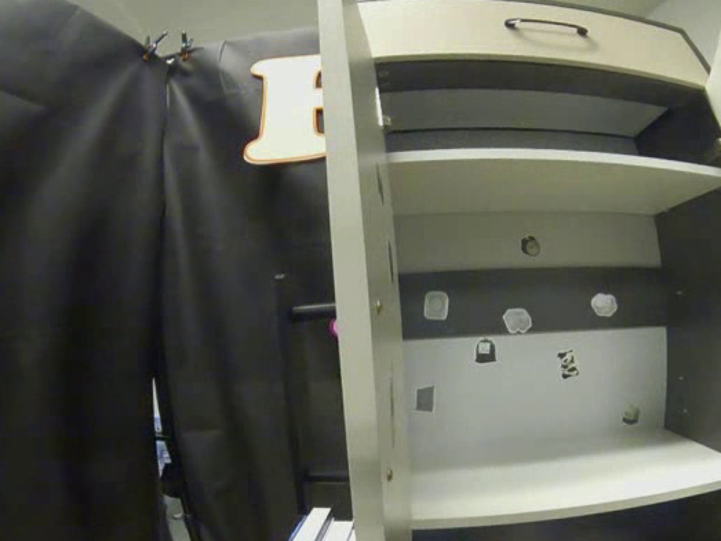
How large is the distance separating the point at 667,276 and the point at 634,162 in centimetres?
31.9

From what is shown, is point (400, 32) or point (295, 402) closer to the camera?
point (400, 32)

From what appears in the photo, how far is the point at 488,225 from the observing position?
705 millimetres

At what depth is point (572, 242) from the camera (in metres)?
0.691

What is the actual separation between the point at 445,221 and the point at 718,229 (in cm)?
43.6

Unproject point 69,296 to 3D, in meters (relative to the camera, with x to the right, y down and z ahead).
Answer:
(-0.416, 0.018, 0.537)

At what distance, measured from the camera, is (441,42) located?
0.487 metres

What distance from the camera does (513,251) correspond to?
69.5 cm

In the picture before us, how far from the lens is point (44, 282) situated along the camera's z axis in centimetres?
49.2

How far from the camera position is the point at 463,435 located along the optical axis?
65.0 centimetres

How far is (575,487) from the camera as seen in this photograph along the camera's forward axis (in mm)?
427

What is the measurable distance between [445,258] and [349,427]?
55.1 centimetres

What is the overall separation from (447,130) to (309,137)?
26.4cm

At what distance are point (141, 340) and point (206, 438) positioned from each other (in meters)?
0.249

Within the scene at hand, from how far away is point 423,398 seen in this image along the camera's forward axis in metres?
0.663

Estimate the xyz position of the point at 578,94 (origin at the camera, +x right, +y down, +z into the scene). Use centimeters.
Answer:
(31.7, -32.1, 56.1)

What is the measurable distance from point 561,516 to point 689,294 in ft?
1.504

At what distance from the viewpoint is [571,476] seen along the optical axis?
463 mm

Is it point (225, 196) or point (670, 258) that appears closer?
point (670, 258)

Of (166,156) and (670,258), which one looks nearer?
(670,258)

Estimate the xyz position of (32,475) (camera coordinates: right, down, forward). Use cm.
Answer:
(-42.2, 26.2, 38.5)
